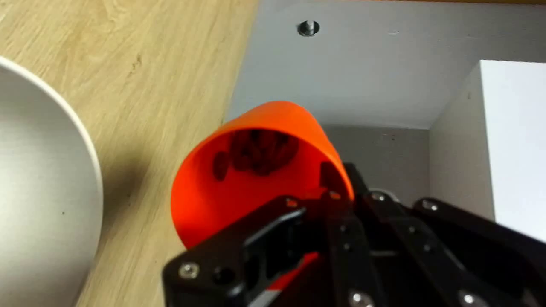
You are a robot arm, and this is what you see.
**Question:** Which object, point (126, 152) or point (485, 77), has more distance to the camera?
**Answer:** point (485, 77)

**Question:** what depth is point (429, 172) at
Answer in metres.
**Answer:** 0.782

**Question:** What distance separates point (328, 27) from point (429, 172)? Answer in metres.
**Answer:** 0.535

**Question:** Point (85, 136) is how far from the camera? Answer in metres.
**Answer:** 0.155

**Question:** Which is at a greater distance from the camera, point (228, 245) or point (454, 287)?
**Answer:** point (228, 245)

